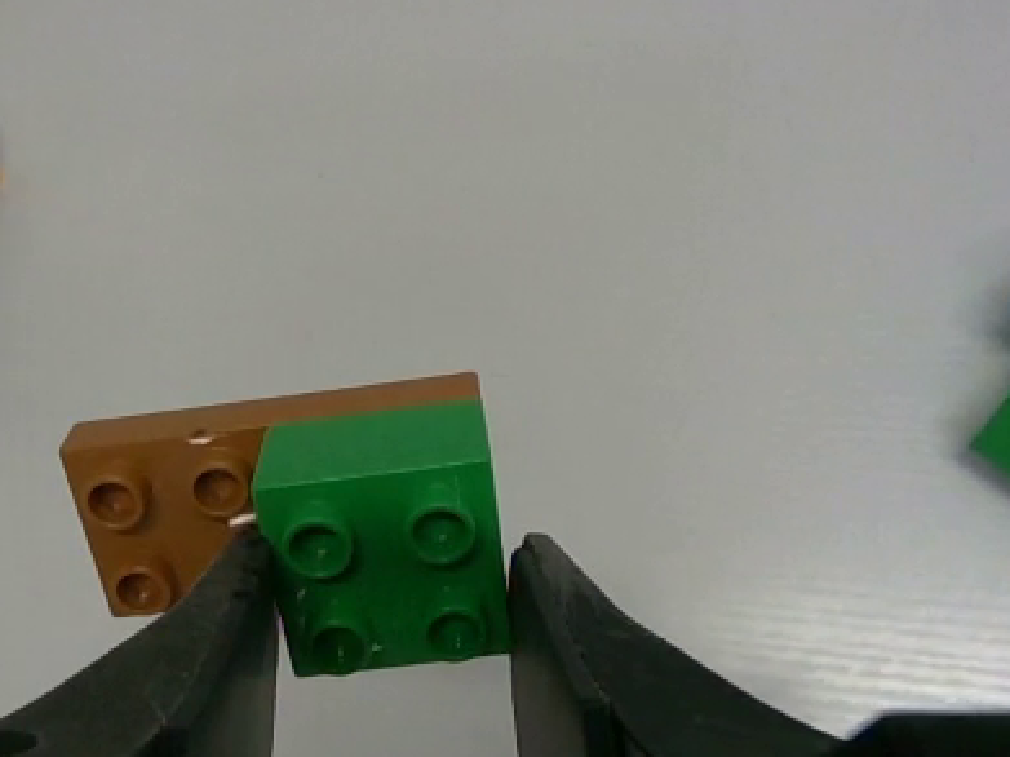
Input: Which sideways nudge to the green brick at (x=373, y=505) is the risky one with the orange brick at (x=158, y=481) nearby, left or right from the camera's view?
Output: left
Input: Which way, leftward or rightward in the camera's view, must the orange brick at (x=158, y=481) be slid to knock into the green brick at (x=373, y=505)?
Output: rightward
